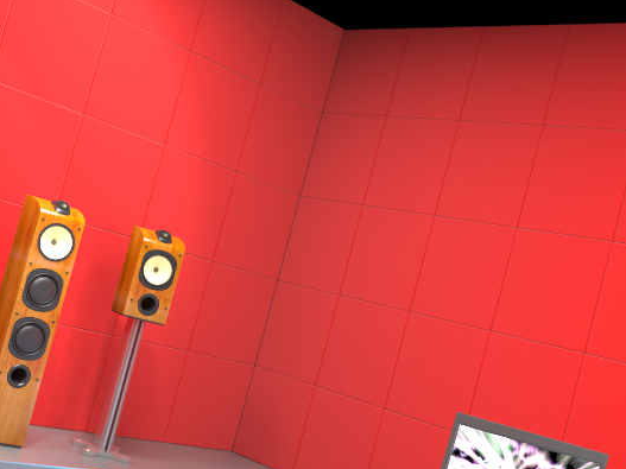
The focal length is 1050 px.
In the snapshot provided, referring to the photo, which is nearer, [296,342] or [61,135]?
[61,135]

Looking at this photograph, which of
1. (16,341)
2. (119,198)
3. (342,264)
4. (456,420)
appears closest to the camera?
(456,420)

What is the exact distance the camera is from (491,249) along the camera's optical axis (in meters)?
5.03

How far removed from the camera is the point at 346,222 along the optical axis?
573 centimetres

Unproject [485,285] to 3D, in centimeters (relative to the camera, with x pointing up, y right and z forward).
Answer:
(-24, 81, 500)

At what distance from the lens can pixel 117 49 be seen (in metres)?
5.08

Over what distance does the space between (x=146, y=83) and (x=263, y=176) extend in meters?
0.92

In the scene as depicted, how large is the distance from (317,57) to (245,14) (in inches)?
22.6

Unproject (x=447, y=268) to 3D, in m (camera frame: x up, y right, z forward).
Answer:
(-0.17, 0.66, 5.18)

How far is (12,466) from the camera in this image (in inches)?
160

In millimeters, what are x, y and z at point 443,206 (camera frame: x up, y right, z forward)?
(142, 653, 5294)

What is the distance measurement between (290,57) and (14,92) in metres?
1.69

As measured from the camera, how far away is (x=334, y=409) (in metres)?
5.47

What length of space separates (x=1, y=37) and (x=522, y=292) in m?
2.61

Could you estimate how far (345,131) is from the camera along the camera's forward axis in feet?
19.4

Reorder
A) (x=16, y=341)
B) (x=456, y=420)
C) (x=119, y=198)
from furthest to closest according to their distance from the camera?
(x=119, y=198) → (x=16, y=341) → (x=456, y=420)

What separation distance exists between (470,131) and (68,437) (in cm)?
247

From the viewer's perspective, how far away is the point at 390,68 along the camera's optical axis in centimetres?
578

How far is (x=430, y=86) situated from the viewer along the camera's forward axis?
18.2 feet

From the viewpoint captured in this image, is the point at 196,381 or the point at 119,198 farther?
the point at 196,381

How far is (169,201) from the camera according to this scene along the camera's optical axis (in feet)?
17.7

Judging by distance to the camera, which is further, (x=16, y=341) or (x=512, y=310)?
(x=512, y=310)

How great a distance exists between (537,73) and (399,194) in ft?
3.08
